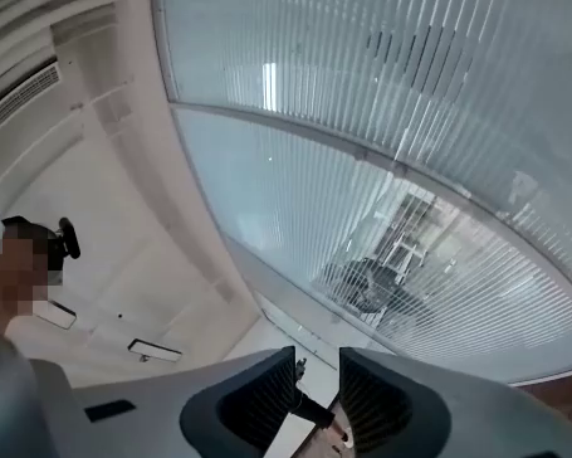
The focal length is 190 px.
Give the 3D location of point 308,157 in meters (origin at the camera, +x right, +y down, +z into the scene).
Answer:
(0.059, -0.198, 0.514)

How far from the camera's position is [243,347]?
2411 millimetres

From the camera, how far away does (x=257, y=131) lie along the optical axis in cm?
59.0

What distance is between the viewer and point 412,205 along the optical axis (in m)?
0.386

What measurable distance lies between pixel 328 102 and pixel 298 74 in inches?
4.12

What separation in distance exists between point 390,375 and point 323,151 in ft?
1.613

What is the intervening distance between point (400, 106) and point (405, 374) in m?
0.417

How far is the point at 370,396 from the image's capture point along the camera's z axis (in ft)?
0.199

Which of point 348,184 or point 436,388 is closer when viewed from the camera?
point 436,388

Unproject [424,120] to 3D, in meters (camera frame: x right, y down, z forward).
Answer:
(0.246, -0.211, 0.276)

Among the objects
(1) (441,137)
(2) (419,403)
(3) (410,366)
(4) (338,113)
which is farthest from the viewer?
(4) (338,113)

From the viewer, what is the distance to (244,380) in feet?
0.201

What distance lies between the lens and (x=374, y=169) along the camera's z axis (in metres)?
0.403

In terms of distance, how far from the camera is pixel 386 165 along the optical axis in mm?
379

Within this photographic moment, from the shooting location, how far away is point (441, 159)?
0.289 m

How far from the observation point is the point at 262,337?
97.68 inches

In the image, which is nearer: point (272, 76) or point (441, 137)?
point (441, 137)

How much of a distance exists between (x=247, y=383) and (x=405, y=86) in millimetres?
450

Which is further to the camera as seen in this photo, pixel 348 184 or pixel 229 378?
pixel 348 184

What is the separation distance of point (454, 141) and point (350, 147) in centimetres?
22.3

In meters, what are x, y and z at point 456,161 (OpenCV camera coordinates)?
(0.317, -0.139, 0.270)

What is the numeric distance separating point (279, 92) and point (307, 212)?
36.6cm

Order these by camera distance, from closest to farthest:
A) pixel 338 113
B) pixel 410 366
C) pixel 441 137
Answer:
pixel 410 366
pixel 441 137
pixel 338 113
